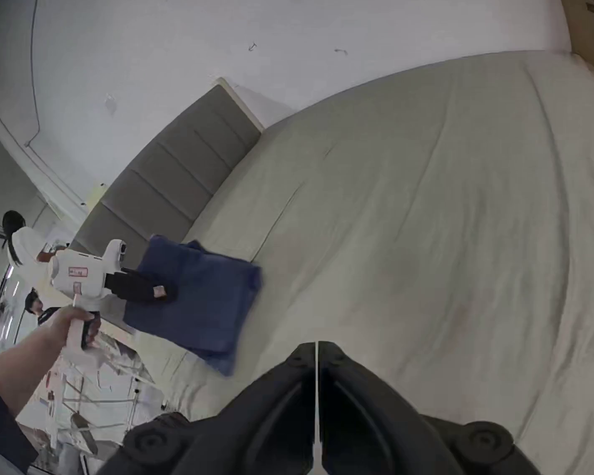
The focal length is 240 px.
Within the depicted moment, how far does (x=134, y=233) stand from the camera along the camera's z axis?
28.33 inches

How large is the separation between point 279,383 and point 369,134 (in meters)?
0.553

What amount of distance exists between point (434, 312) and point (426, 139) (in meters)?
0.327

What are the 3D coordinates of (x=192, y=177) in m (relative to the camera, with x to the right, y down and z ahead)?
(-0.429, -0.246, 0.898)

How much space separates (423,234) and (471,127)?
257mm

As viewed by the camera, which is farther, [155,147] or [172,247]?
[155,147]

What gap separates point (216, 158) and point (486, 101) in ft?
3.251

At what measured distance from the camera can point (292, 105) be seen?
105.2 cm

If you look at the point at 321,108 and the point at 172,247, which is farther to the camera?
the point at 321,108

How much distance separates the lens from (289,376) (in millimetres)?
72

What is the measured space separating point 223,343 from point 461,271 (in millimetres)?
354

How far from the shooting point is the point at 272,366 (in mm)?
282

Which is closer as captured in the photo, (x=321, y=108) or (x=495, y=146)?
(x=495, y=146)

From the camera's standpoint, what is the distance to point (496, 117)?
0.298 meters

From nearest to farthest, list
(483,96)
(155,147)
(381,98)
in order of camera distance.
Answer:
(483,96) < (381,98) < (155,147)

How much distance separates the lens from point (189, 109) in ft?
2.949

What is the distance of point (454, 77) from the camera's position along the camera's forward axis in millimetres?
468

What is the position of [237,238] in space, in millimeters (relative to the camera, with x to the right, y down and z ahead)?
(-143, 2, 561)

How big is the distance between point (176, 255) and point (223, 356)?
0.646 feet

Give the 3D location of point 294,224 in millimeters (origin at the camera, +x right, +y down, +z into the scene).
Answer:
(-5, -25, 451)

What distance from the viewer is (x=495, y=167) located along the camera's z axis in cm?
25.1

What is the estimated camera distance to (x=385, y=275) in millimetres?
269

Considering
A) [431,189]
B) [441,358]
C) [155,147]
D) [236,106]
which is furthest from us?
[236,106]
